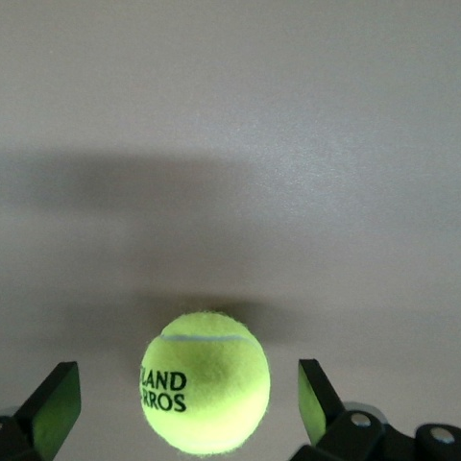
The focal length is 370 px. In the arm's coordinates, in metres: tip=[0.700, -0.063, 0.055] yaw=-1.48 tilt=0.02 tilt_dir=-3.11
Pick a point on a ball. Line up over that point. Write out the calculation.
Ball: at (206, 382)
Where the gripper would land: (188, 367)
Gap right in the picture ≈ 0.008 m
Gap up in the picture ≈ -0.006 m
Picture right, in the arm's axes = (cos(yaw), sin(yaw)) = (cos(-1.48), sin(-1.48)) = (0.091, -0.996)
Picture up, in the arm's axes = (-sin(yaw), cos(yaw)) = (0.996, 0.091)
Move = gap right × picture right + gap up × picture up = 0.008 × (0.091, -0.996) + (-0.006) × (0.996, 0.091) = (-0.005, -0.009) m
Goal = tip + move = (0.700, -0.063) + (-0.005, -0.009) = (0.695, -0.072) m
Length of the move = √((-0.005)² + (-0.009)²) = 0.010 m
Lined up before the move (within 0.02 m)? 0.010 < 0.02, so yes
